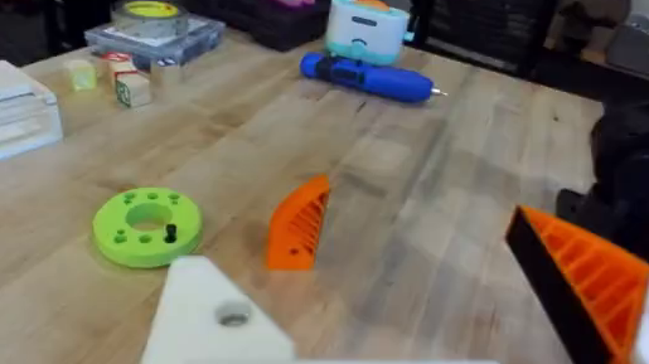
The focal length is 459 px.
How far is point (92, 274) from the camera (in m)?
0.357
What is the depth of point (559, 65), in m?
1.684
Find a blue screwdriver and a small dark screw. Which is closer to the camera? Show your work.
Blue screwdriver: pixel (368, 78), depth ≈ 68.8 cm
Small dark screw: pixel (169, 233), depth ≈ 37.1 cm
Comparison: 37.1 < 68.8
Closer: small dark screw
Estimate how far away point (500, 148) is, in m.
0.631
